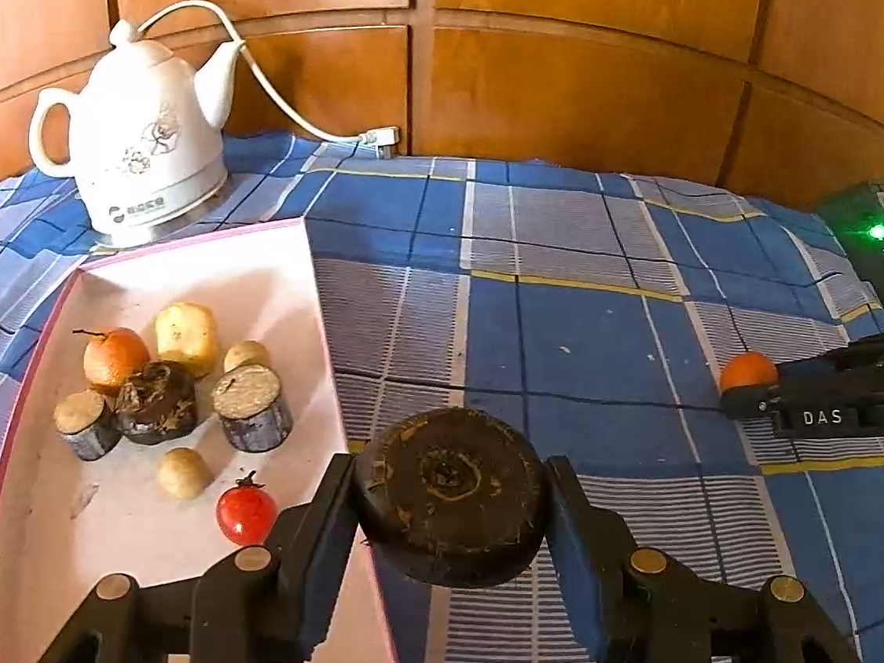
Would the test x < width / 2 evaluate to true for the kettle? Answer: yes
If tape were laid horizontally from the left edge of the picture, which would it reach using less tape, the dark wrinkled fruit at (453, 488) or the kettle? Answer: the kettle
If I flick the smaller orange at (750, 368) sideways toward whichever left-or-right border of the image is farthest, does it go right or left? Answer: left
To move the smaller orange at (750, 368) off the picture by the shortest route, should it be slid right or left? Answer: right
